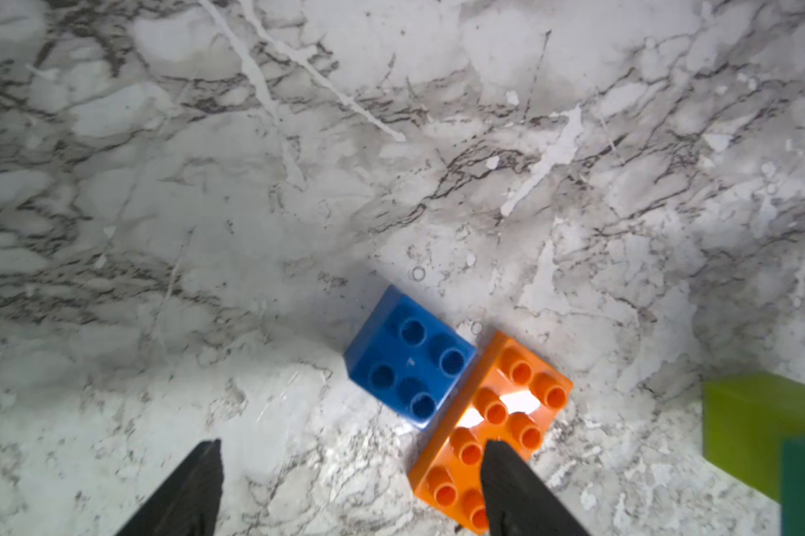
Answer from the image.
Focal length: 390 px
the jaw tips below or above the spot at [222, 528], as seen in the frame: above
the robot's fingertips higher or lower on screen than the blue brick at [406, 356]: lower
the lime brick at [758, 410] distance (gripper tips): 15.4 centimeters
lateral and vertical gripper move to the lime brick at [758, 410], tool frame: right by 14.7 centimeters, down by 2.7 centimeters
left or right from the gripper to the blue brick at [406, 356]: right
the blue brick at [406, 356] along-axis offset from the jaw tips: 3.4 centimeters
